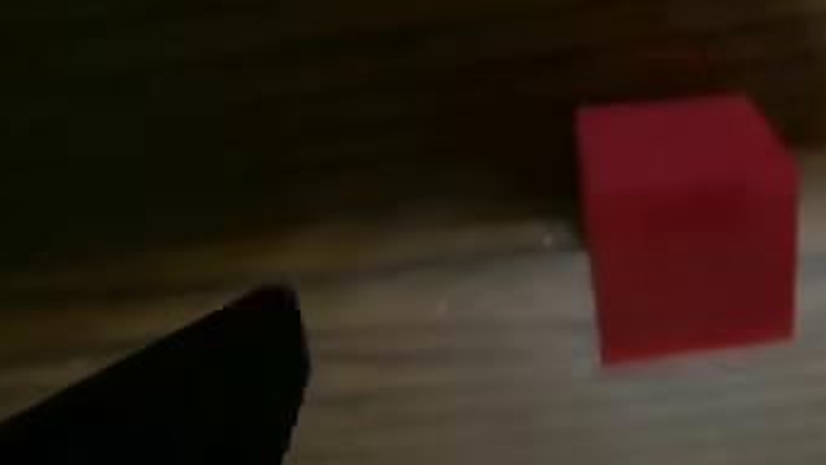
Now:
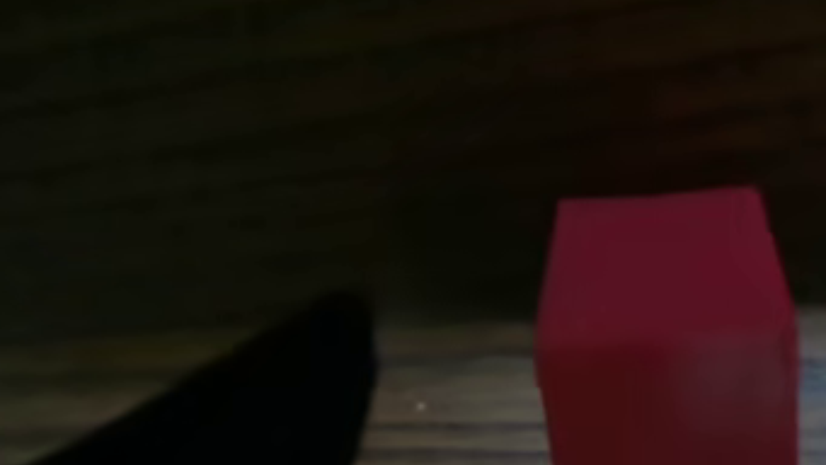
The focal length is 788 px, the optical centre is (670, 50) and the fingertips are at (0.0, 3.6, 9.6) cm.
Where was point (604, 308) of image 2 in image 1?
[641, 164]
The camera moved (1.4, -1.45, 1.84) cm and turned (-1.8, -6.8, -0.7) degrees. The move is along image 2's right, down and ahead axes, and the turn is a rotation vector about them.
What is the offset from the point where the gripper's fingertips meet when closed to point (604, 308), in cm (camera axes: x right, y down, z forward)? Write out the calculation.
In image 1: (641, 164)
Lens distortion: small
Corrected for the turn = (641, 164) rotated by (1.8, 6.8, 0.7) degrees = (733, 139)
Parallax in y = 139 − 308 = -169 px
Pixels from centre = 139 − 50 = 89 px
Depth = (focal length × move down − pixels from centre × move ahead) ÷ parallax = (788 × (-1.45) − 89 × 1.84) ÷ (-169) = (-1142.6 − 163.76) ÷ (-169) = -1306.36 ÷ (-169) = 7.7 cm
Right of the camera = (x − centre x) × depth ÷ focal length = (604 − 670) × 7.7 ÷ 788 = -0.6 cm
Down from the camera = (y − centre y) × depth ÷ focal length = (308 − 50) × 7.7 ÷ 788 = 2.5 cm
From the fingertips = (right, down, depth) − fingertips = (-0.6, 2.5, 7.7) − (0.0, 3.6, 9.6) = (-0.6, -1.1, -1.9) cm
Is that point where the fingertips would close? no
